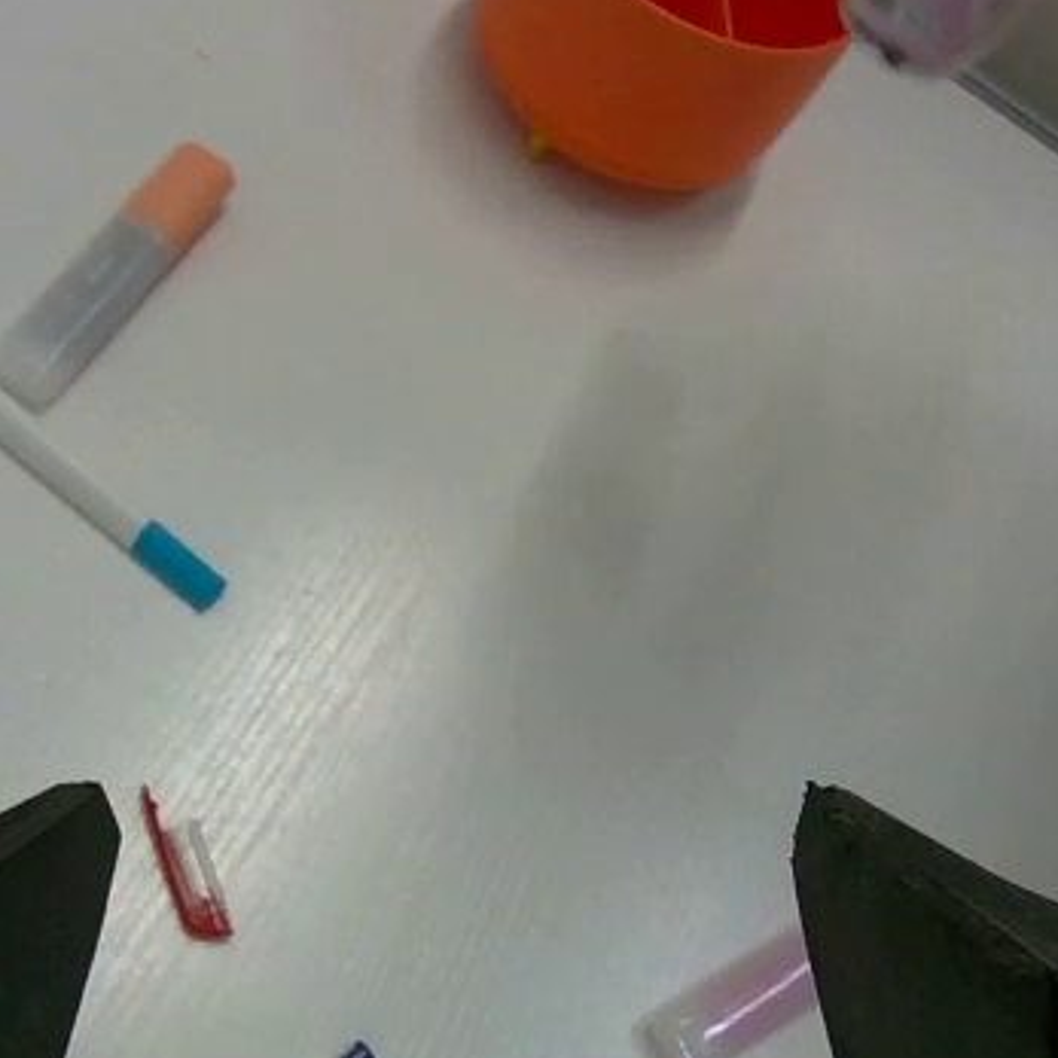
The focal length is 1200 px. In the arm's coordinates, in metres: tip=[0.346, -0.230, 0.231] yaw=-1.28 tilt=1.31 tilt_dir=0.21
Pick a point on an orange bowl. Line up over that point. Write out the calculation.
Orange bowl: pixel (657, 56)
Where the gripper would land: (265, 1041)
Error right in the image ~ 0.109 m
Error up in the image ~ 0.333 m
Image right, in the arm's axes = (cos(yaw), sin(yaw)) = (cos(-1.28), sin(-1.28)) = (0.287, -0.958)
Image up, in the arm's axes = (-sin(yaw), cos(yaw)) = (0.958, 0.287)
Move = error right * image right + error up * image up = 0.109 * (0.287, -0.958) + 0.333 * (0.958, 0.287) = (0.350, -0.009) m
Goal = tip + move = (0.346, -0.230) + (0.350, -0.009) = (0.696, -0.239) m
Length of the move = sqrt(0.350**2 + (-0.009)**2) = 0.350 m
Lined up before moving (within 0.02 m)? 0.350 >= 0.02, so no
